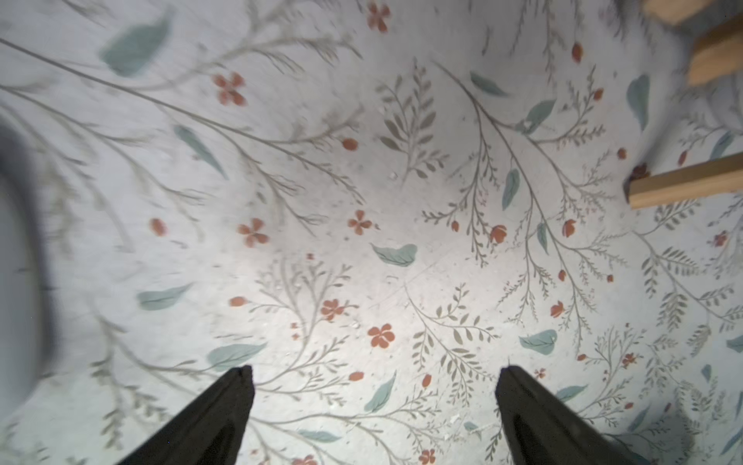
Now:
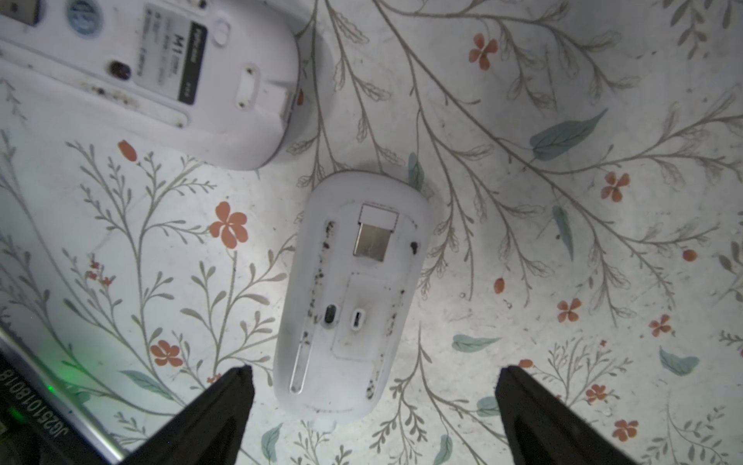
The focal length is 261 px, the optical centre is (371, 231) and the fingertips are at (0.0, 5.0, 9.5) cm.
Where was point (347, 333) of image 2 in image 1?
out of view
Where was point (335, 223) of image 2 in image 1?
out of view
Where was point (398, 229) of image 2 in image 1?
out of view
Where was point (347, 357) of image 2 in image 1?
out of view
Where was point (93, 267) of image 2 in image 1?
out of view
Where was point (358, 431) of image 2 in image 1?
[80, 435]
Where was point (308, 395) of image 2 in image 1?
out of view
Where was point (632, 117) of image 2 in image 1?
[207, 9]
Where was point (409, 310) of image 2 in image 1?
[60, 283]
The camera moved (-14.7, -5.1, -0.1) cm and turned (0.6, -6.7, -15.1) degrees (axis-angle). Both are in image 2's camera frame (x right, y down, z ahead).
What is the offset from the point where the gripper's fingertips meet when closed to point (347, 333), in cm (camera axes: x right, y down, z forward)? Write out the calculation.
Match in image 1: out of view, so can't triangulate
Depth by eye ≈ 11.2 cm
Right of the camera ≈ -1.0 cm
Down from the camera ≈ 4.1 cm
From the fingertips = (right, down, depth) - fingertips = (-1.0, 4.1, 11.2) - (0.0, 5.0, 9.5) = (-1.0, -0.9, 1.7) cm
Is that point where the fingertips would close? no
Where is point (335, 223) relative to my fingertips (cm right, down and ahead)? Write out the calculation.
Match in image 1: out of view, so can't triangulate
Depth by eye ≈ 10.2 cm
Right of the camera = (x - centre x) * depth / focal length = (335 - 371) * 10.2 / 261 = -1.4 cm
Down from the camera = (y - centre y) * depth / focal length = (223 - 231) * 10.2 / 261 = -0.3 cm
From the fingertips = (right, down, depth) - fingertips = (-1.4, -0.3, 10.2) - (0.0, 5.0, 9.5) = (-1.4, -5.3, 0.7) cm
Is that point where the fingertips would close? no
